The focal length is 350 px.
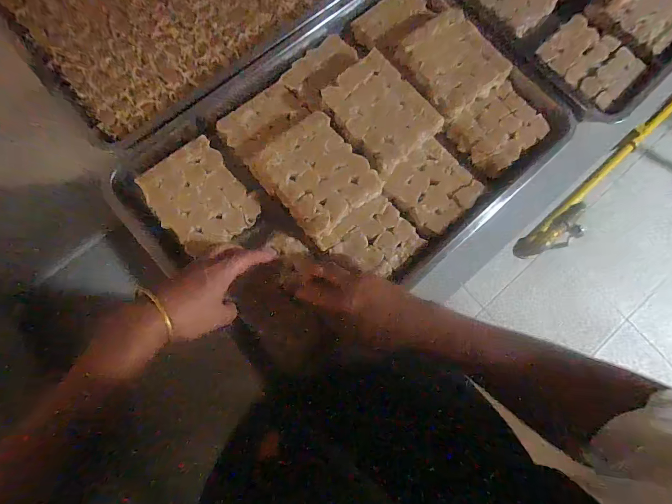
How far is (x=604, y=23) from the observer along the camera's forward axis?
0.575 m

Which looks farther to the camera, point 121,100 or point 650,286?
point 650,286

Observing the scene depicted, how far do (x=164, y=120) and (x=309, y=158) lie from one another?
0.724ft

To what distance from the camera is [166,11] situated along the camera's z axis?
1.723ft

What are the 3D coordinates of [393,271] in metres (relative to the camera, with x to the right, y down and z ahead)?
(0.079, 0.027, 0.481)

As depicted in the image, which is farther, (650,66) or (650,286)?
(650,286)

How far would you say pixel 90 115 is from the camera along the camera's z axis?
18.84 inches

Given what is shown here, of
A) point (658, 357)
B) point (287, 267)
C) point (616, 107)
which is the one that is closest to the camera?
point (287, 267)

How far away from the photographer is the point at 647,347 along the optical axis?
136.4 centimetres

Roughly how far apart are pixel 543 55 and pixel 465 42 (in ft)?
0.481

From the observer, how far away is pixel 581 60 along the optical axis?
1.818 feet

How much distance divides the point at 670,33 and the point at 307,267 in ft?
2.282

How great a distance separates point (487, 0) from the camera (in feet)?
1.890

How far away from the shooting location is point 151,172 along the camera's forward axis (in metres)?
0.483

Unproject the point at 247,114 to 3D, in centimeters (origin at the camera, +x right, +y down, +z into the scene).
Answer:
(-12.8, -19.9, 50.6)

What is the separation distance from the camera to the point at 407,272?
481mm

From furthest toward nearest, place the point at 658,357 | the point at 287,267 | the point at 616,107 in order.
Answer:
1. the point at 658,357
2. the point at 616,107
3. the point at 287,267

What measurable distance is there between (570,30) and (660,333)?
56.32 inches

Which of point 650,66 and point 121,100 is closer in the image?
point 121,100

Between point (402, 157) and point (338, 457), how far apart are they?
37.7 cm

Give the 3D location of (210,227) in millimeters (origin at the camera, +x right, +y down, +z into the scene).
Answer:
(-171, -33, 478)

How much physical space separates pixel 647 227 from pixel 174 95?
1932mm

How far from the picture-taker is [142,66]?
1.660 ft
